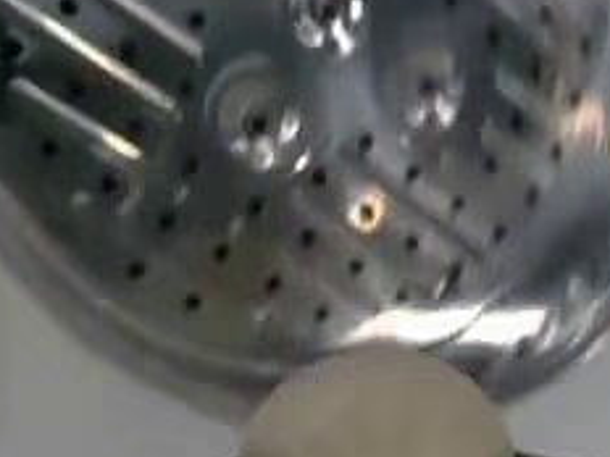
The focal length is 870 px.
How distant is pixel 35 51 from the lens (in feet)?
1.041

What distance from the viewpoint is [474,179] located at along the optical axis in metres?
0.368

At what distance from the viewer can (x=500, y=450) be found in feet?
0.742

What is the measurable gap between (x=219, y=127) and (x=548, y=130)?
145 millimetres

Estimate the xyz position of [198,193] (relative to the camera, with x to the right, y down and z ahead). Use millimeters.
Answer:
(-40, -13, 337)

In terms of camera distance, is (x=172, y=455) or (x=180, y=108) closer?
(x=180, y=108)

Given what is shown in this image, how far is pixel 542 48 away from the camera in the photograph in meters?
0.378

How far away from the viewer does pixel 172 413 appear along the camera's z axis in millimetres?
493

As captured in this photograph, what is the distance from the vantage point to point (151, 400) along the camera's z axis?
0.489 meters

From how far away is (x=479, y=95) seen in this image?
0.369m

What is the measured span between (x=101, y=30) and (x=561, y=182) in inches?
7.83

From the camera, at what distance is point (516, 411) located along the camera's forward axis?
55.7 centimetres

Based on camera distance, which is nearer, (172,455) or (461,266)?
(461,266)

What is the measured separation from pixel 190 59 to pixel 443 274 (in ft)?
0.438

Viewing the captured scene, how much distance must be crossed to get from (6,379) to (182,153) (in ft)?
0.669

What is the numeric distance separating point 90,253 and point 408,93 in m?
0.142

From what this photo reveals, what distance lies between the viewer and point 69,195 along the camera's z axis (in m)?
0.324

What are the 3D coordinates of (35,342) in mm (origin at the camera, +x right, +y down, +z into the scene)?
(-143, 62, 469)

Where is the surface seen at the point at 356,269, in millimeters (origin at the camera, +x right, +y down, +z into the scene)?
(22, 17, 355)

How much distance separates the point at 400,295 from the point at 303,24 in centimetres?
11.5

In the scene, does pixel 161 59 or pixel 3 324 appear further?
pixel 3 324
